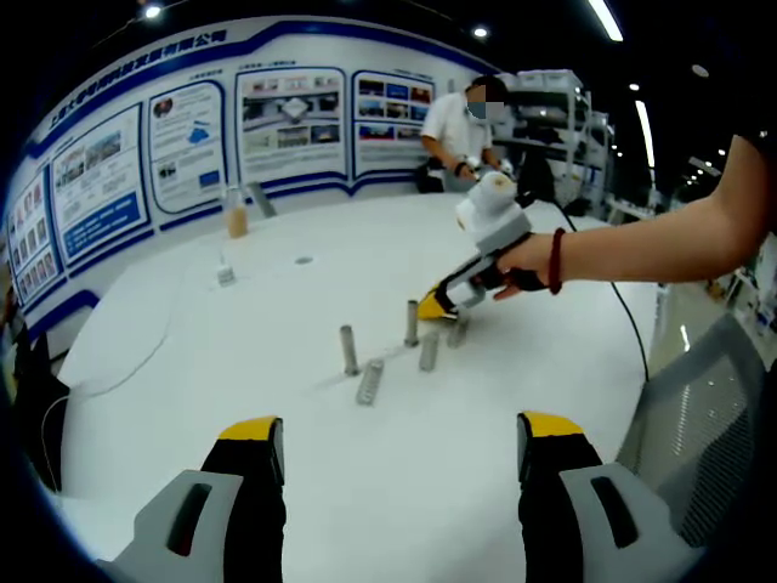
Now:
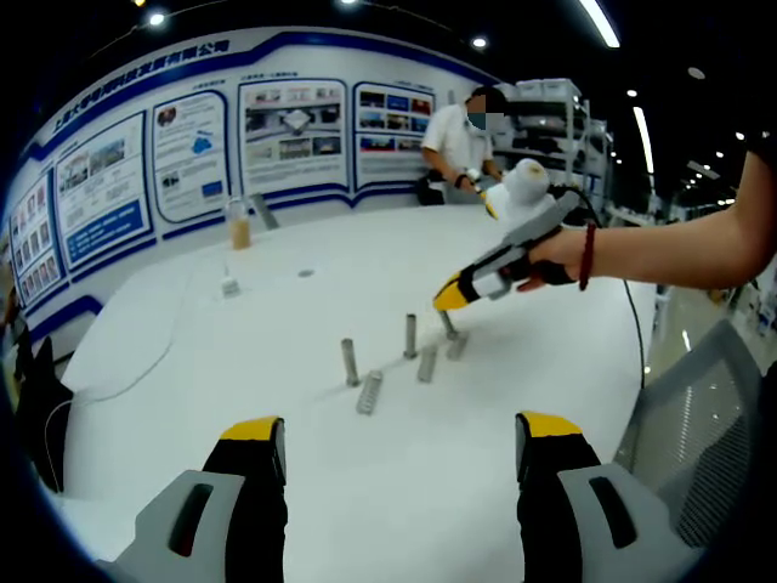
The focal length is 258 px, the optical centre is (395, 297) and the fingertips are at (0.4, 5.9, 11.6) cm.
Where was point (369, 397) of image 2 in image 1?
[369, 387]
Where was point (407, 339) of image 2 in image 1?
[408, 326]
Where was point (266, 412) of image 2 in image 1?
[263, 404]
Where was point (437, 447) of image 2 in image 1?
[439, 440]
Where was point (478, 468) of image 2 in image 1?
[480, 463]
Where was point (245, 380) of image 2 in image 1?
[242, 372]
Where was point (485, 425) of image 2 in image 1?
[485, 419]
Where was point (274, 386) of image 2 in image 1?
[271, 379]
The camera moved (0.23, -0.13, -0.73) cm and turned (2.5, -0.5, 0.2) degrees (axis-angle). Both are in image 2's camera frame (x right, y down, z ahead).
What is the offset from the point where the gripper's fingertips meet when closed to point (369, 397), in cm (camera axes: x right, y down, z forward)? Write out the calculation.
Match in image 1: (369, 387)
Lens distortion: small
Corrected for the turn = (369, 387) rotated by (-2.5, 0.5, -0.2) degrees = (371, 400)
Disparity in y = 400 - 397 = 3 px, too small to triangulate
Estimated depth ≈ 25.3 cm
Right of the camera ≈ -2.7 cm
Down from the camera ≈ 10.3 cm
Offset = (right, down, depth) - fingertips = (-2.7, 10.3, 25.3) - (0.4, 5.9, 11.6) = (-3.1, 4.4, 13.7) cm
Would closing now pinch that exact spot? no
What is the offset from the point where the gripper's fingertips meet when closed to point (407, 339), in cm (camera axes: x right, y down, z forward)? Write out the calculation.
Match in image 1: (408, 326)
Lens distortion: small
Corrected for the turn = (408, 326) rotated by (-2.5, 0.5, -0.2) degrees = (410, 337)
Disparity in x = 410 - 407 = 3 px, too small to triangulate
Estimated depth ≈ 29.7 cm
Right of the camera = (x - centre x) × depth / focal length = (407 - 395) × 29.7 / 258 = 1.4 cm
Down from the camera = (y - centre y) × depth / focal length = (339 - 297) × 29.7 / 258 = 4.8 cm
Offset = (right, down, depth) - fingertips = (1.4, 4.8, 29.7) - (0.4, 5.9, 11.6) = (1.0, -1.1, 18.1) cm
Would closing now pinch that exact spot? no
